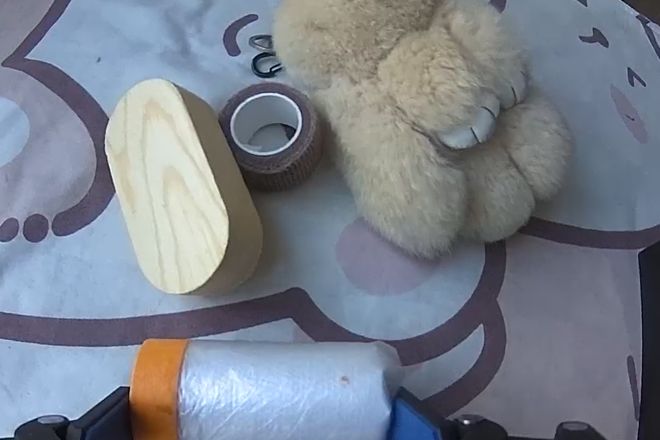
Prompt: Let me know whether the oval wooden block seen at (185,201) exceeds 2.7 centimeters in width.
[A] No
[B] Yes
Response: [B]

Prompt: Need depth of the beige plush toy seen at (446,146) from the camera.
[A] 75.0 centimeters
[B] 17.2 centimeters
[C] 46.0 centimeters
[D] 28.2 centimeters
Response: [B]

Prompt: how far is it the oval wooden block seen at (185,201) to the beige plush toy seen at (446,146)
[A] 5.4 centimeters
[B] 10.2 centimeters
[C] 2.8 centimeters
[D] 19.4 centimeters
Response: [B]

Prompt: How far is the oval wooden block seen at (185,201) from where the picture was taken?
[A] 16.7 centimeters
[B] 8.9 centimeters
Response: [A]

